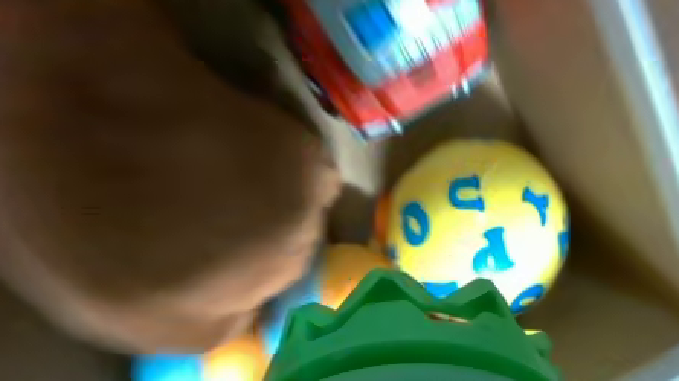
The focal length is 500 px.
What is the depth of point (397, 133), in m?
0.194
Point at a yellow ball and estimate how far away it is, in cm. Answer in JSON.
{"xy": [479, 214], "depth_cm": 15.0}
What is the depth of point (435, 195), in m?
0.152
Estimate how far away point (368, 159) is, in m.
0.196
